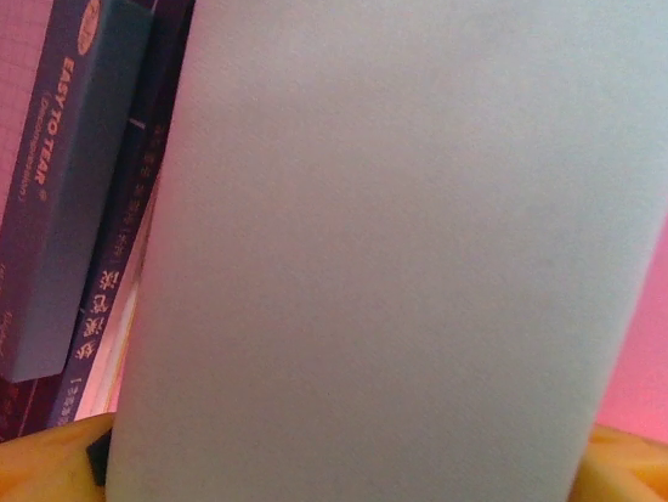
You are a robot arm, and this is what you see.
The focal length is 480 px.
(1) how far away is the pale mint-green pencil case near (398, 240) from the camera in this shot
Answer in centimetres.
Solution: Its depth is about 6.0 centimeters.
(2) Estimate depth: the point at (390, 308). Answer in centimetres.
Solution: It's about 6.1 centimeters away.
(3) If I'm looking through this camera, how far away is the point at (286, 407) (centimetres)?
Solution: About 6.4 centimeters.
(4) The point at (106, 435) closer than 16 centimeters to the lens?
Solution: yes
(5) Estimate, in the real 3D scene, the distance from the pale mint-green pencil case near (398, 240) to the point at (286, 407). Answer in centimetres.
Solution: roughly 2.7 centimeters
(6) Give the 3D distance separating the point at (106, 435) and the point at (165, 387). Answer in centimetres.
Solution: Looks like 2.2 centimeters.
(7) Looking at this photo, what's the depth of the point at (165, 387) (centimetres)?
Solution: 6.7 centimeters or so.
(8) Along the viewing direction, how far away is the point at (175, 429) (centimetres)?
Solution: It's roughly 6.7 centimeters from the lens.
